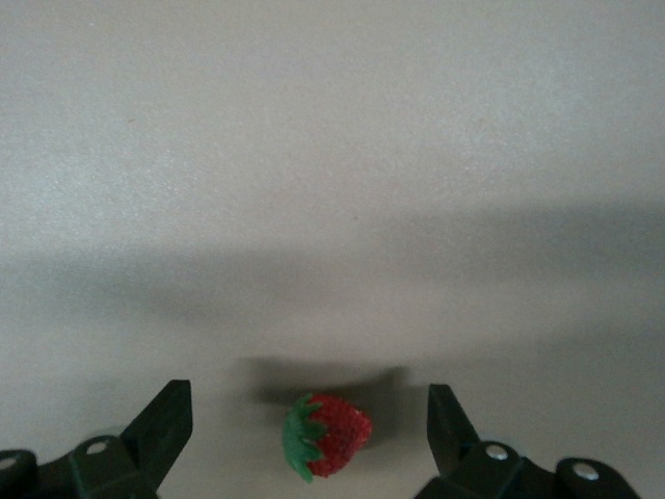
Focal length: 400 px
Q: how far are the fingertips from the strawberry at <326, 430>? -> 0.5 in in a straight line.
